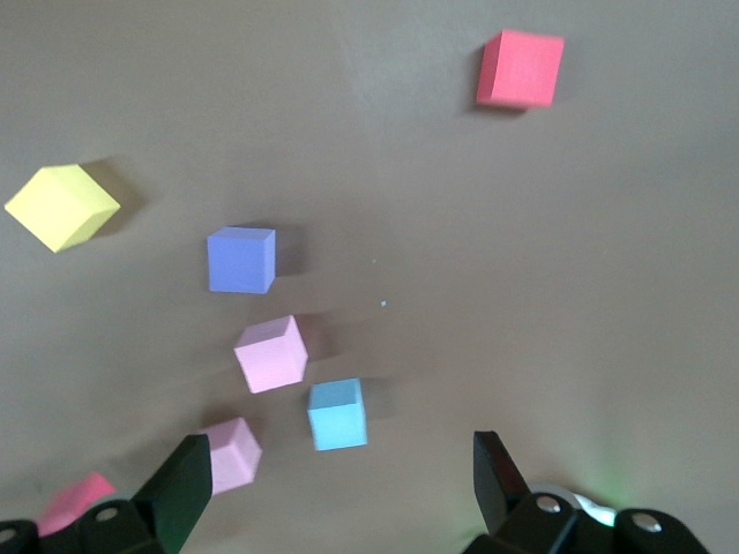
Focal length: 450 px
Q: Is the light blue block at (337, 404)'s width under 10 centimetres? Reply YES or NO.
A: YES
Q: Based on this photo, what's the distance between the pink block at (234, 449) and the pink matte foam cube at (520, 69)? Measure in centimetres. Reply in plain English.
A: Straight-line distance, the pink block at (234, 449) to the pink matte foam cube at (520, 69): 52.2 centimetres.
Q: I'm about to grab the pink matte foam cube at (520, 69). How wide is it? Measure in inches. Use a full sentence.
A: The true width of the pink matte foam cube at (520, 69) is 2.9 inches.
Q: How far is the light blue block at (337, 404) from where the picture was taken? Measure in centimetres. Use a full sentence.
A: The camera sees the light blue block at (337, 404) at a depth of 53.2 centimetres.
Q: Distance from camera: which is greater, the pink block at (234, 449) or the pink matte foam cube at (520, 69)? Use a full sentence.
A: Of the pink block at (234, 449) and the pink matte foam cube at (520, 69), the one with the larger depth is the pink block.
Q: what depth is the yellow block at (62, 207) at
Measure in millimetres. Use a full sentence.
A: The yellow block at (62, 207) appears at a camera distance of 446 millimetres.
